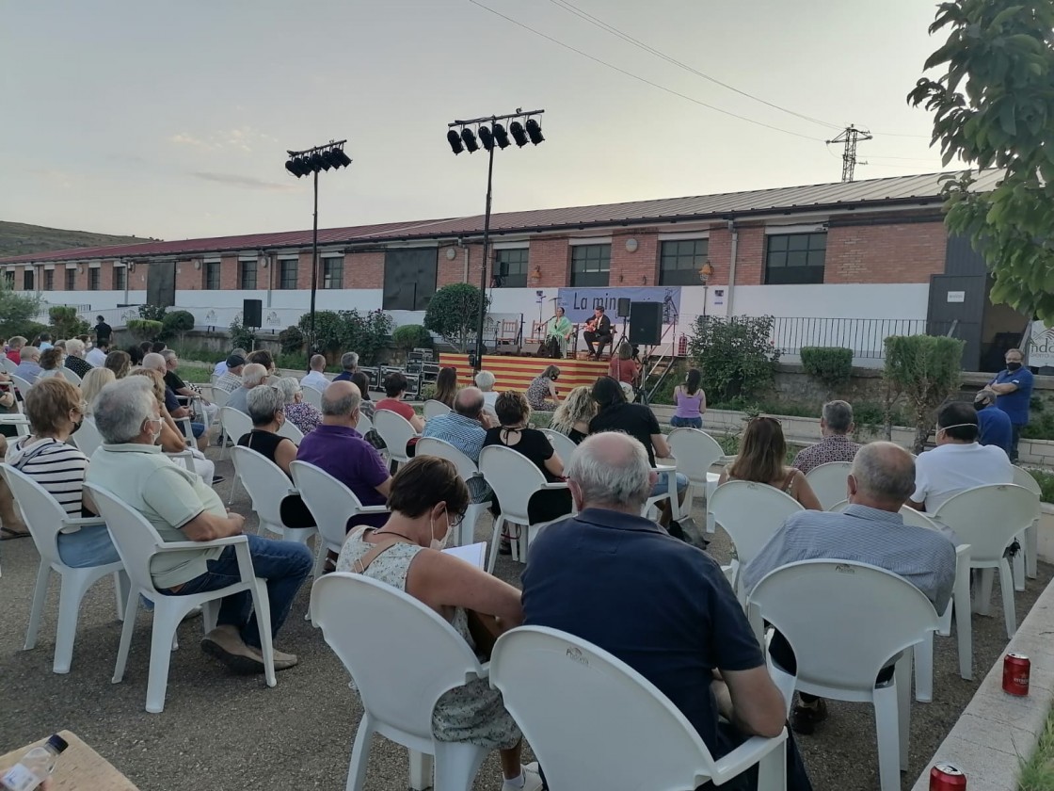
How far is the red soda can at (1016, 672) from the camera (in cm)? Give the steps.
Endpoints: (1017, 653), (1015, 696)
Physical span ≈ 15.2 cm
Apparent span = √((1017 - 1015)² + (696 - 653)²) = 43 px
Focal length ≈ 700 px
Depth = focal length · physical span / apparent span = 700 · 15.2 / 43 = 247.4 cm
